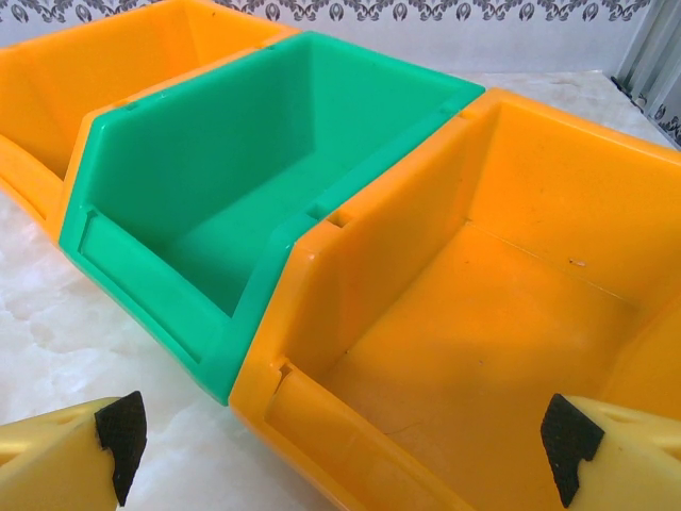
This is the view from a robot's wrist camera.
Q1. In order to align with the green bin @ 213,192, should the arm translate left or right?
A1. left

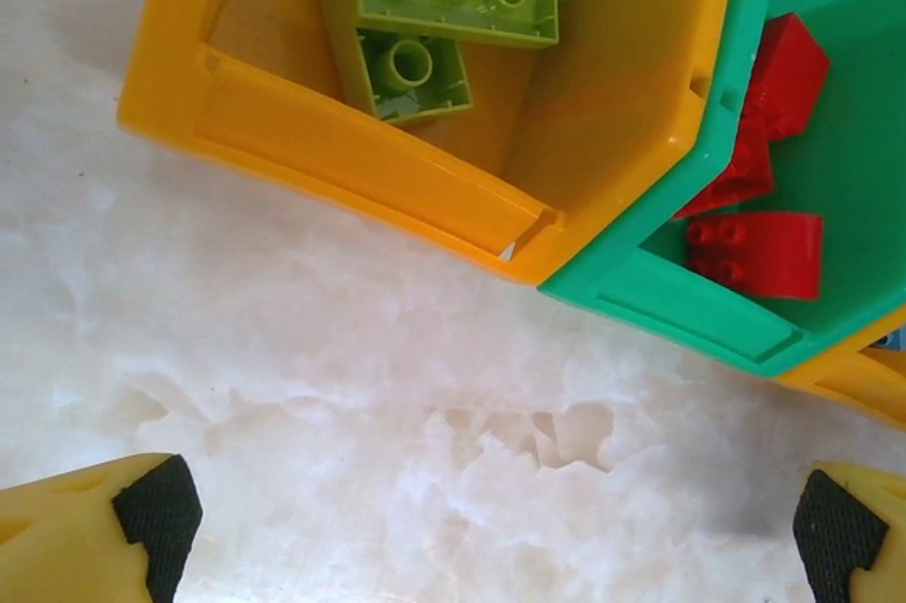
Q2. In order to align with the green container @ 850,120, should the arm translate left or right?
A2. right

